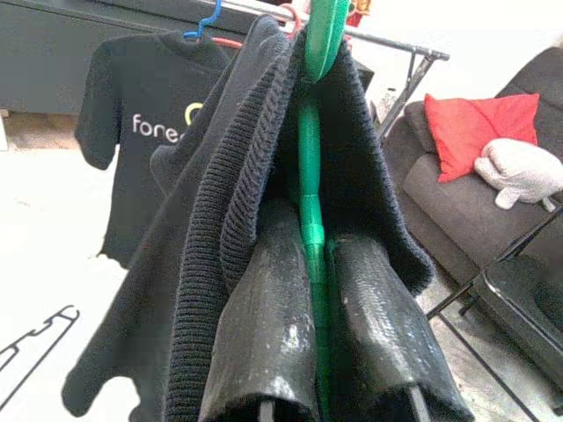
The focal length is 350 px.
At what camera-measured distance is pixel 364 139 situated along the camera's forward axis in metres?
0.076

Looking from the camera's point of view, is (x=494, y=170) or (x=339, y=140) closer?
(x=339, y=140)

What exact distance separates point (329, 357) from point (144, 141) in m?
0.666

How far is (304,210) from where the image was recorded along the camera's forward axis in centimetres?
8.5

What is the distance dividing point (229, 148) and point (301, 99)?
0.070 feet

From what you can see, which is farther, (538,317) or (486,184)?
(486,184)

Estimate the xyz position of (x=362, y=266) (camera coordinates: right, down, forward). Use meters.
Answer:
(0.016, 0.010, 0.068)

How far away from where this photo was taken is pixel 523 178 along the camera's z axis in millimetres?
1187

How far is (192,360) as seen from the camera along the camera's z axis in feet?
0.270

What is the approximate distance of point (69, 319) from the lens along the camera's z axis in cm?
87.1

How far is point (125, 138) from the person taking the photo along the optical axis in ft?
2.183

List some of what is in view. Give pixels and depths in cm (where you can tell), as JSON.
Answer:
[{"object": "red cushion", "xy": [476, 131]}, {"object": "floor", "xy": [37, 341], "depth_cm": 81.4}]

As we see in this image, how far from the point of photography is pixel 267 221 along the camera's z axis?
0.275 ft

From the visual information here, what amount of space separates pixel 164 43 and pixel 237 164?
1.888ft

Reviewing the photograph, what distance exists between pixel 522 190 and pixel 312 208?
1408 millimetres

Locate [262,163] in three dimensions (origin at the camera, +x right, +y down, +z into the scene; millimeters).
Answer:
(-4, -11, 75)

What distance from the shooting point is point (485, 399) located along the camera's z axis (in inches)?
43.71

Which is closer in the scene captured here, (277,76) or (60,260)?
(277,76)
